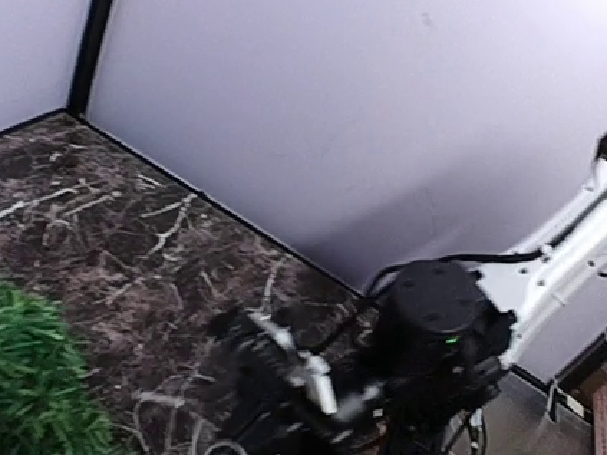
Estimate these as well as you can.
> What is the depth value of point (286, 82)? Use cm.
I'd estimate 72.2 centimeters.
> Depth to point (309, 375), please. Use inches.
Its depth is about 11.0 inches.
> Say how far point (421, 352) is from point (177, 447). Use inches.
That's roughly 10.9 inches.
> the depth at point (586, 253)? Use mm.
Maybe 373 millimeters.
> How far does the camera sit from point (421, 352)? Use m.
Its depth is about 0.293 meters.
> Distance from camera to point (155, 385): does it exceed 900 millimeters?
No.
